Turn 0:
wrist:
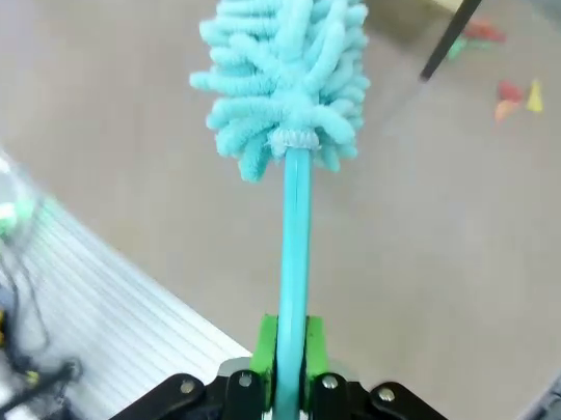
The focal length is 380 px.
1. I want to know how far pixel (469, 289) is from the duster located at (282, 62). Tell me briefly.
About 0.377 m, straight-line.
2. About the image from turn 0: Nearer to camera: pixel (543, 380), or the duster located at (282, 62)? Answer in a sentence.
It's the duster located at (282, 62).
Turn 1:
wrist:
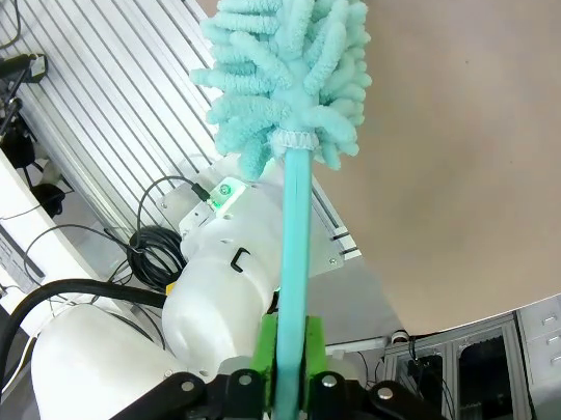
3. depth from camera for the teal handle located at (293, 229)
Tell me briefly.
Close to 0.134 m.
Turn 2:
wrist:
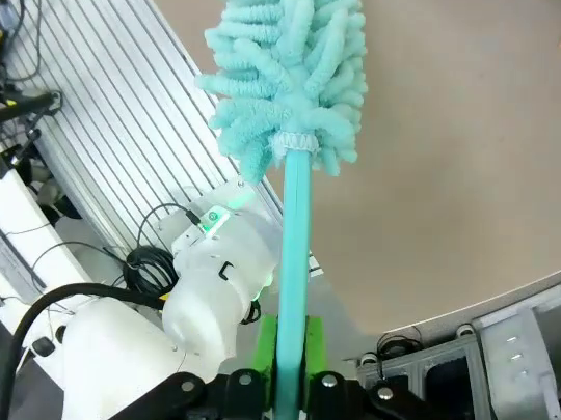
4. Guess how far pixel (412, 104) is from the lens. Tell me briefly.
Approximately 0.397 m.
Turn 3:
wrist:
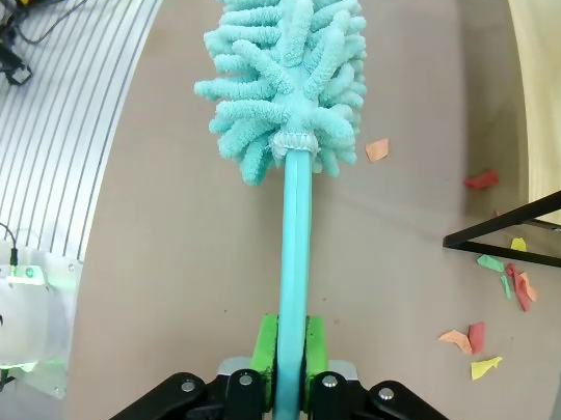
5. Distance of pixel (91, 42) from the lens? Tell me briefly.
Depth: 0.621 m.
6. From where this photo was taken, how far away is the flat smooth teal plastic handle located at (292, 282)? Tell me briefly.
Roughly 0.135 m.
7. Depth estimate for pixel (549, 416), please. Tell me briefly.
0.326 m from the camera.
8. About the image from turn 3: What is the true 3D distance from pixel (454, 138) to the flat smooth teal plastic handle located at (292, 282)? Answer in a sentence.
They're about 0.347 m apart.
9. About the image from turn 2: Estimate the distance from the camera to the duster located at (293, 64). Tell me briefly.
Approximately 0.136 m.
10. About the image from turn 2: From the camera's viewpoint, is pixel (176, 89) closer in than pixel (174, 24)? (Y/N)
N
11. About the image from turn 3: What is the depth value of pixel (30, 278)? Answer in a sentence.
I'd estimate 0.492 m.
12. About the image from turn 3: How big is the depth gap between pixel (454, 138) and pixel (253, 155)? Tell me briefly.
by 0.249 m
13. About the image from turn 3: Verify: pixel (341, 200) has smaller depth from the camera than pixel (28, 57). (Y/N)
Y
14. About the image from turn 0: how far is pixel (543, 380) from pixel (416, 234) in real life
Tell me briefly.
approx 0.290 m
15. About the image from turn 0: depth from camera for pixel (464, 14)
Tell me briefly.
0.383 m, roughly.
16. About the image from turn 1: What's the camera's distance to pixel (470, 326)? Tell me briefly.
About 1.386 m.
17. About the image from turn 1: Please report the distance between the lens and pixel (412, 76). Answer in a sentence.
The camera is 0.292 m from pixel (412, 76).
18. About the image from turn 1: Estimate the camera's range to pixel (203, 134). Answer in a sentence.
The depth is 0.537 m.
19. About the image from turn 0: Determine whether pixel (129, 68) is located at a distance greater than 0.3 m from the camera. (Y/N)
Y
